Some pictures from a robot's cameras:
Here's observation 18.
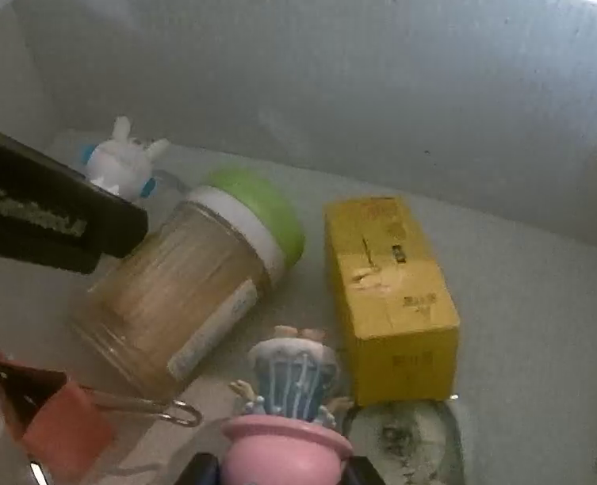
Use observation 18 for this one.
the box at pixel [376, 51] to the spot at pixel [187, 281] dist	11 cm
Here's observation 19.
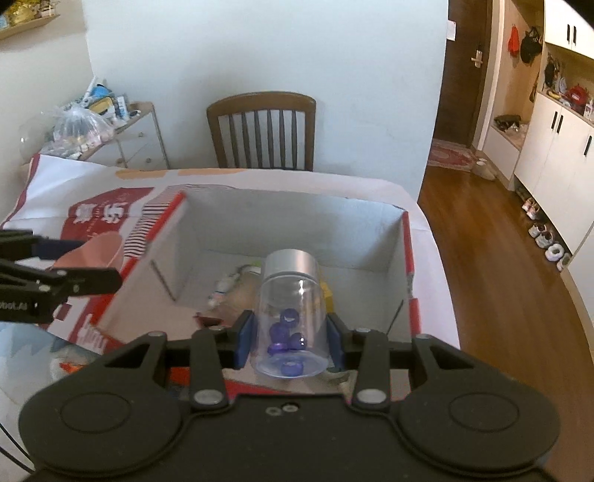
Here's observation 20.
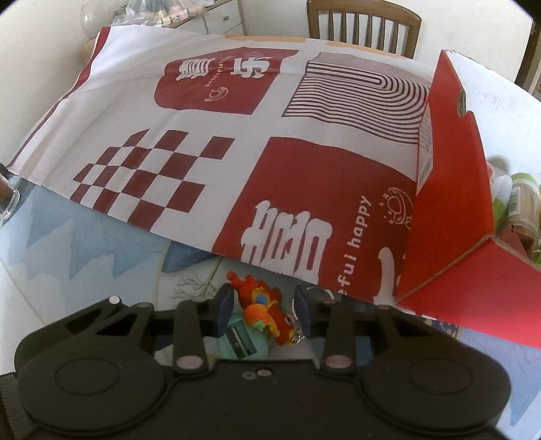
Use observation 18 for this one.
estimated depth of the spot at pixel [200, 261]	19 cm
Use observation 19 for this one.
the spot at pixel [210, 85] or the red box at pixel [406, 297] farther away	The spot at pixel [210, 85]
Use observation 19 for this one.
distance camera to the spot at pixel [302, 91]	101 cm
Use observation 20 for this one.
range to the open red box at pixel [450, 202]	11 cm
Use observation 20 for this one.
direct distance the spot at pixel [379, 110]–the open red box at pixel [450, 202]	19 cm
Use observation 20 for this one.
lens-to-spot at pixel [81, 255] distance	21 cm
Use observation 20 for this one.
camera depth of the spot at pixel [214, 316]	9 cm
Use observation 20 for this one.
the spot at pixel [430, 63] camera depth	73 cm
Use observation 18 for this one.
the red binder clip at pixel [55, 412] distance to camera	15 cm
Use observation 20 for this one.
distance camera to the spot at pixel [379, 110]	25 cm
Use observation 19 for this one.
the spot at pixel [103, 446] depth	3 cm
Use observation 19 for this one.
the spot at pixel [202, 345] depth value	8 cm
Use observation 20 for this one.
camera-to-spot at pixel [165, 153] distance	26 cm
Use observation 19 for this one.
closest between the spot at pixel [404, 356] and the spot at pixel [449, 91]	The spot at pixel [404, 356]
